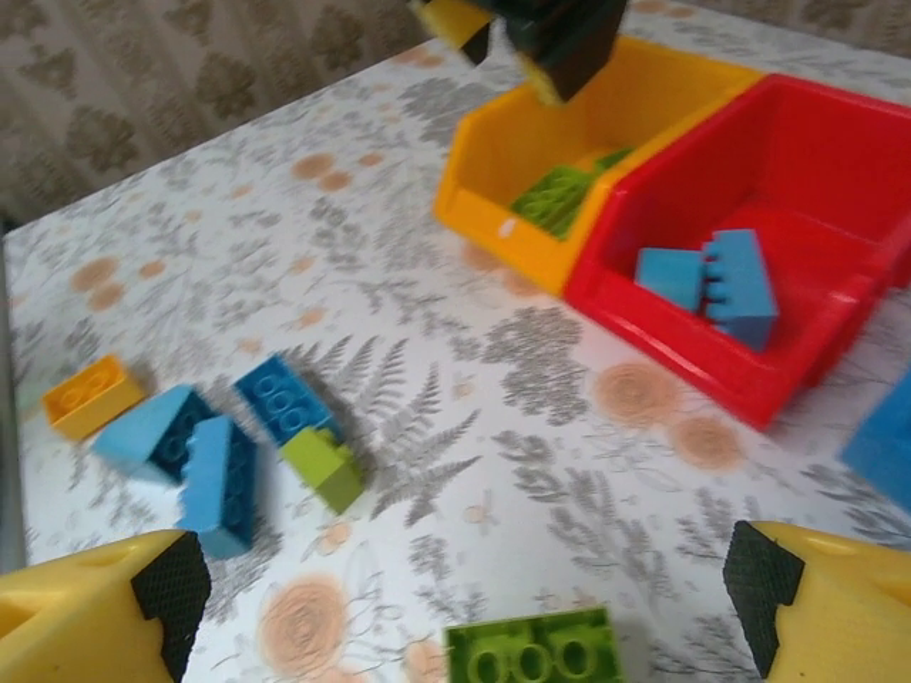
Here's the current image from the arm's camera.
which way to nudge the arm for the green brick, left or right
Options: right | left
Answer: right
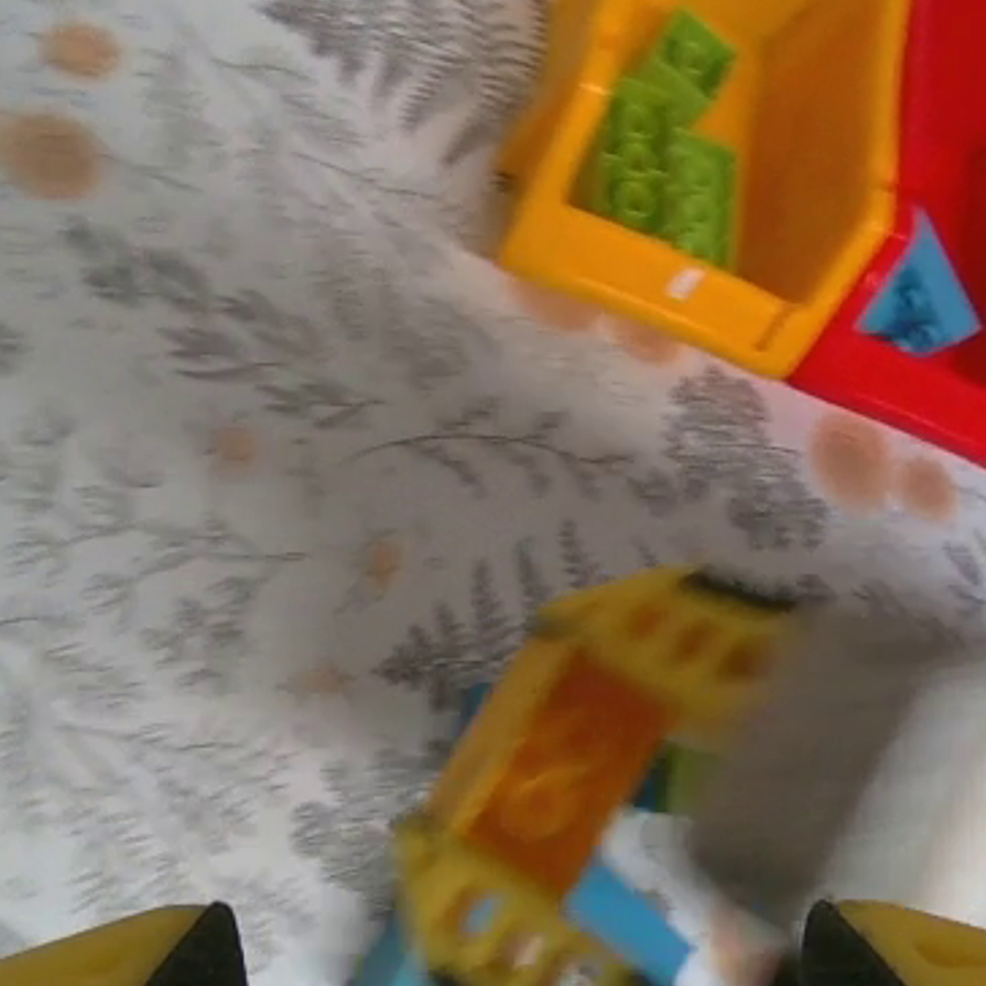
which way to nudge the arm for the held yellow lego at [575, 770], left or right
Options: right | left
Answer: right
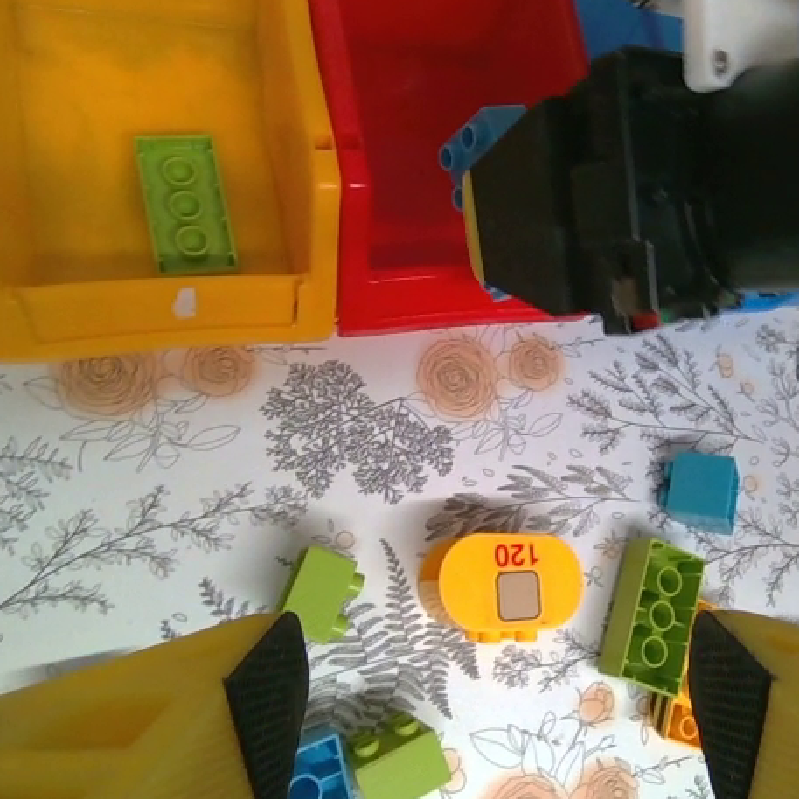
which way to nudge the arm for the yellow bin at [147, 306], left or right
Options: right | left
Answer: left
